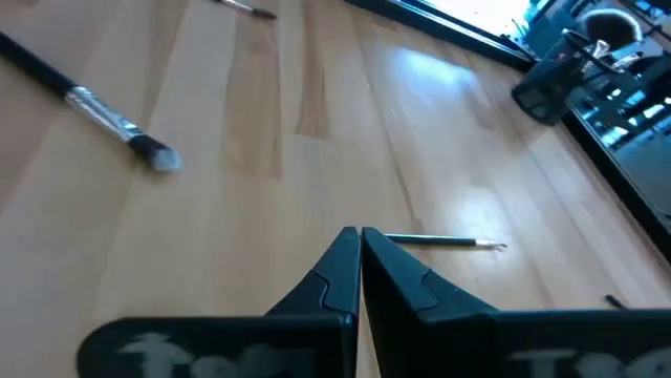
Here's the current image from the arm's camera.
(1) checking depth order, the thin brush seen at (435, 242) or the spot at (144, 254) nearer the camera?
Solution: the spot at (144, 254)
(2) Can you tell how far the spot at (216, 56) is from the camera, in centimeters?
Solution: Maybe 28.0 cm.
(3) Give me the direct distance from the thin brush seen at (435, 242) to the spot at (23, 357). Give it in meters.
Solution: 0.229 m or so.
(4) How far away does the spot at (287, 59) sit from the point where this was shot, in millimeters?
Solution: 319 mm.
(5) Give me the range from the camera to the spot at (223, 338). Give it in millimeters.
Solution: Close to 34 mm.
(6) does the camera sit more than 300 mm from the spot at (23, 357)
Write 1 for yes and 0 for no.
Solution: 0
